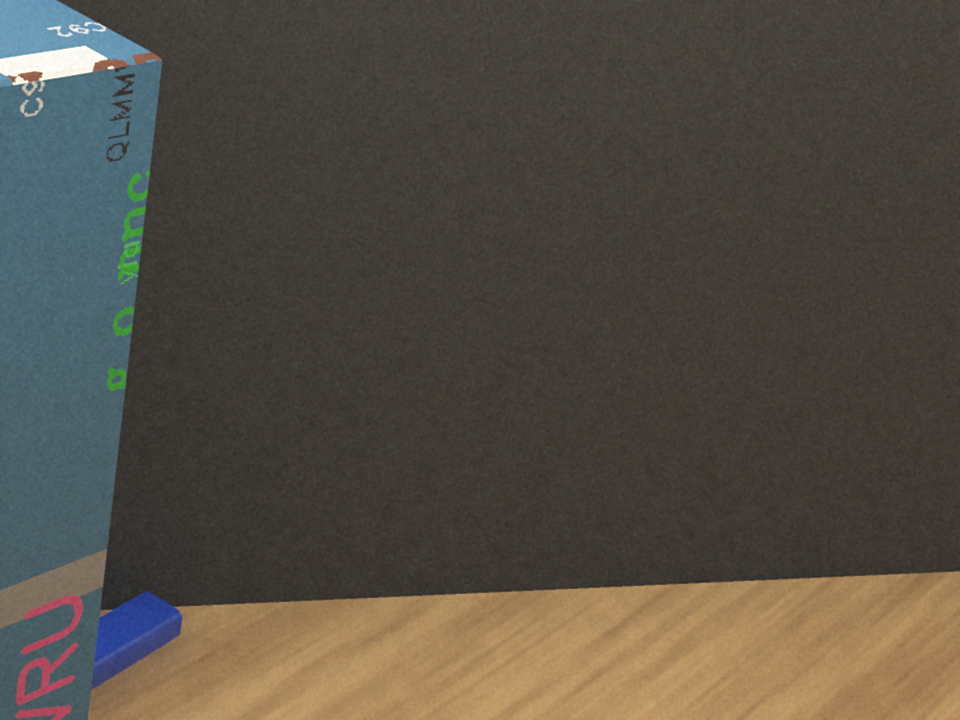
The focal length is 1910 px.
(1) Does the spot at pixel (891, 509) appear closer to the camera than the spot at pixel (89, 552) in this picture?
Options: No | Yes
Solution: No
(2) What is the distance between the camera and the spot at pixel (249, 215)?
Options: 43.6 cm | 9.9 cm | 20.8 cm
Solution: 43.6 cm
(3) The spot at pixel (344, 74) and the spot at pixel (942, 563): which one is nearer to the camera?
Options: the spot at pixel (942, 563) | the spot at pixel (344, 74)
Solution: the spot at pixel (344, 74)
(4) How far does the spot at pixel (186, 598) lie from the point of view of this shot?
Options: 116.7 cm | 75.2 cm | 48.5 cm
Solution: 48.5 cm
